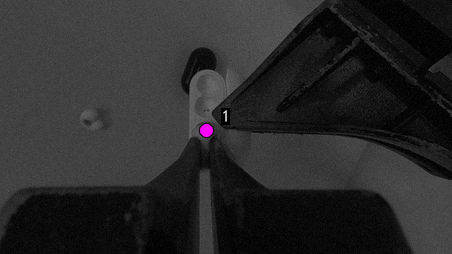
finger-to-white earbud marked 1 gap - 1 cm
